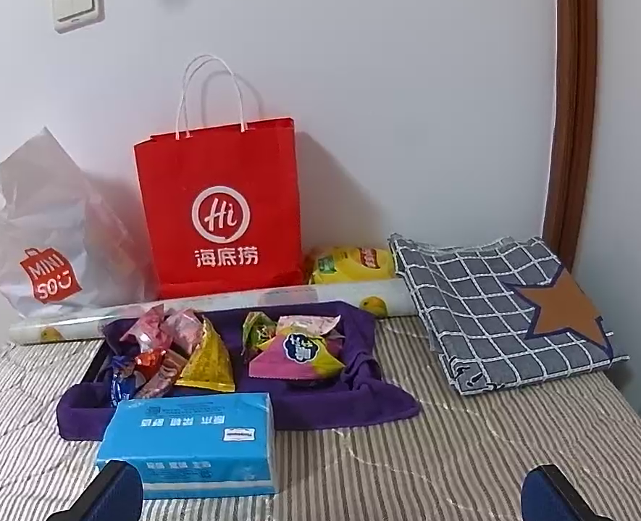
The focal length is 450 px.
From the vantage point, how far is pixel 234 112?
2.198 feet

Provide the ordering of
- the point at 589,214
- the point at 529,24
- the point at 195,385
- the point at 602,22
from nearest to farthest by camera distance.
the point at 195,385
the point at 602,22
the point at 529,24
the point at 589,214

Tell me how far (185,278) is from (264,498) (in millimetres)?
397

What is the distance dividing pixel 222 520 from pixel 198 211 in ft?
1.395

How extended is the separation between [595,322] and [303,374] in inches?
16.11

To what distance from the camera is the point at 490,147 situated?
28.08 inches

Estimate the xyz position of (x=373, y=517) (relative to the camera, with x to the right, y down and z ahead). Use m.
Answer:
(0.044, 0.210, 0.323)

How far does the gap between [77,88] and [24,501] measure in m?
0.609

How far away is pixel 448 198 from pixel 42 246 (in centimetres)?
65.8

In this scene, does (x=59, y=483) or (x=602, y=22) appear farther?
(x=602, y=22)

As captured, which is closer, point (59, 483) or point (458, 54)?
point (59, 483)

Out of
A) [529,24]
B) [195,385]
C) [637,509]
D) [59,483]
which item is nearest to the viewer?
[637,509]

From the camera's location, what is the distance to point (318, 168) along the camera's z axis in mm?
718

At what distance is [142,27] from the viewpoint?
0.596 m

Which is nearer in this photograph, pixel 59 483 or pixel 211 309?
pixel 59 483

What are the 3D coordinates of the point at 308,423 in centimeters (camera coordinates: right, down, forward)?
(-1.2, 16.3, 42.7)

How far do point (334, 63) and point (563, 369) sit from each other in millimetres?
539

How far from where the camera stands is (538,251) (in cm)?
66.5

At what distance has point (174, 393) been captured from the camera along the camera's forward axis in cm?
48.5

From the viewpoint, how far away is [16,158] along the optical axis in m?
0.497

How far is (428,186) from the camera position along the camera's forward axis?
73.9 centimetres

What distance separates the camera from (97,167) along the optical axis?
682mm

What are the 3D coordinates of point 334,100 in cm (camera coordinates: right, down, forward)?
(2.0, -25.4, 67.4)
